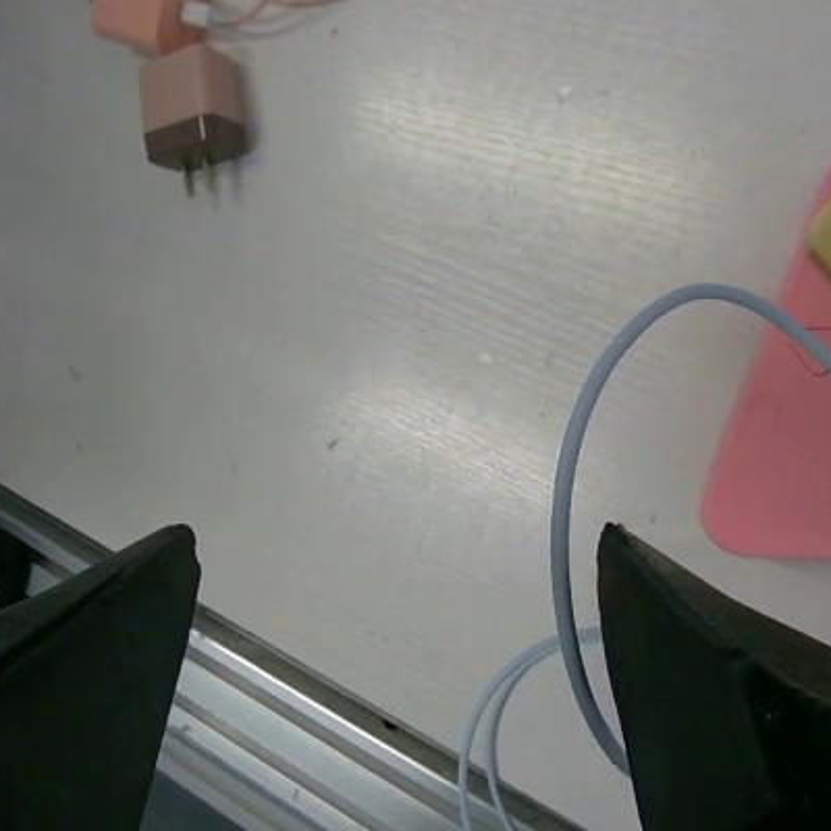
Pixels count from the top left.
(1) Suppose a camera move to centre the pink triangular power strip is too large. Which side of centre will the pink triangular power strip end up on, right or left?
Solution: Left.
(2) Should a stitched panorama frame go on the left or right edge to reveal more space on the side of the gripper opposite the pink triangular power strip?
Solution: Left.
